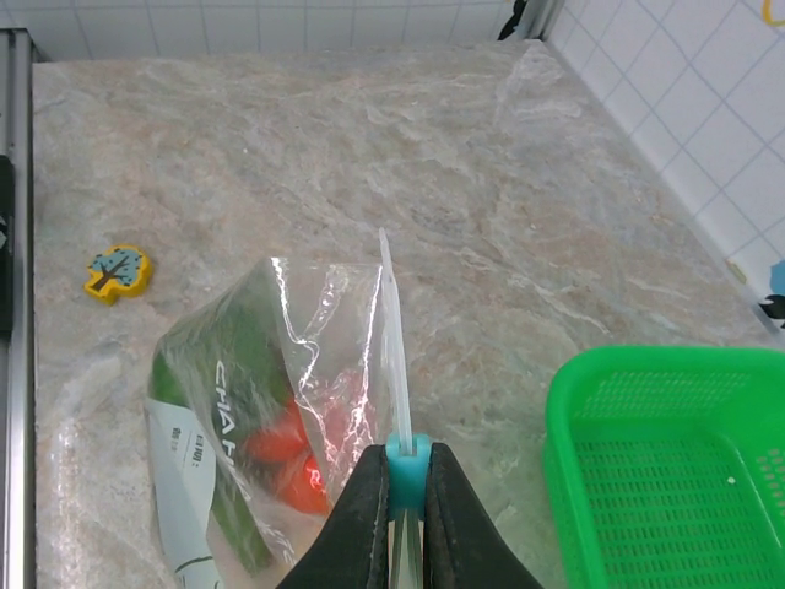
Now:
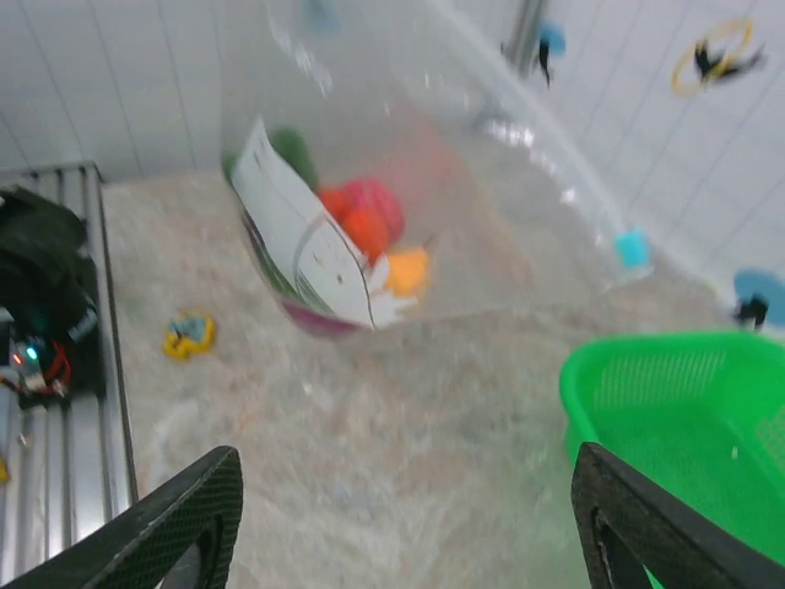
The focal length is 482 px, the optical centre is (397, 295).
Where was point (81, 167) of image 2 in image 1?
[9, 31]
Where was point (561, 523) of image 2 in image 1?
[521, 545]
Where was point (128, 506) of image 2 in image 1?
[21, 481]
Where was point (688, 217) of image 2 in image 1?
[736, 187]
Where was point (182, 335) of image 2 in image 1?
[109, 274]
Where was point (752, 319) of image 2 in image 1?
[780, 317]
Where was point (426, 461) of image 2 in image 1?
hidden
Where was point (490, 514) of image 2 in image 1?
hidden
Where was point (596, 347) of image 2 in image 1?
[600, 356]
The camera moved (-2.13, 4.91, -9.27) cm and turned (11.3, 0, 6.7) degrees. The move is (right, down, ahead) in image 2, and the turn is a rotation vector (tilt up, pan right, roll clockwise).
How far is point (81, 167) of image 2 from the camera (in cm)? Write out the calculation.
Same point in image 1: (9, 31)
Lens distortion: small
With the camera's turn undone = (9, 31) rotated by (-11.3, 0, -6.7) degrees = (16, 186)
Shift in x = 16 - 81 = -65 px
Pixels from centre = 16 - 397 = -381 px
Depth = (focal length * move right - pixels from centre * move ahead) / shift = (482 * (-2.13) - (-381) * (-9.27)) / (-65) = (-1026.66 - 3531.87) / (-65) = -4558.53 / (-65) = 70.1 cm
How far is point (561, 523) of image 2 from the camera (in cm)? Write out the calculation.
Same point in image 1: (521, 545)
Lens distortion: small
With the camera's turn undone = (521, 545) rotated by (-11.3, 0, -6.7) degrees = (576, 661)
Shift in y = 661 - 523 = 138 px
Pixels from centre = 661 - 295 = 366 px
Depth = (focal length * move down - pixels from centre * move ahead) / shift = (482 * 4.91 - 366 * (-9.27)) / 138 = (2366.62 - (-3392.82)) / 138 = 5759.44 / 138 = 41.7 cm
